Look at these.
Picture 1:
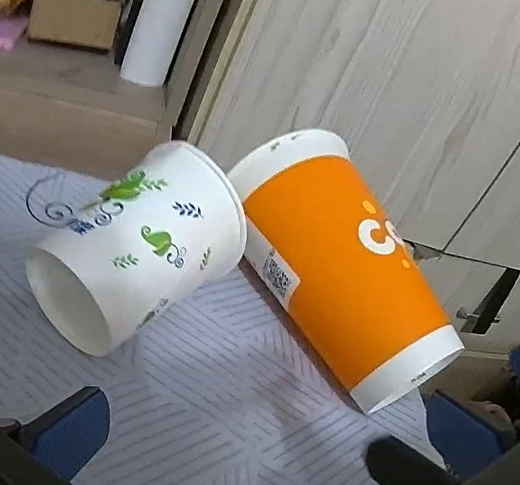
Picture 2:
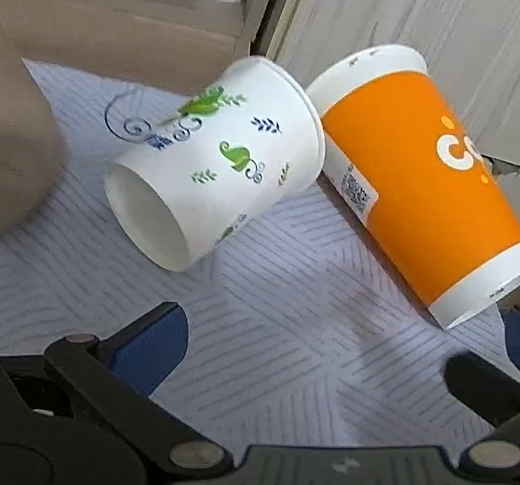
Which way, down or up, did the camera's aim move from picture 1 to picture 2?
down

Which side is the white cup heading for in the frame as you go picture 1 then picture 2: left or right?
right

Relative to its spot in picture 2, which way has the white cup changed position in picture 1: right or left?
left

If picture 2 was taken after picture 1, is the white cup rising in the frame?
yes

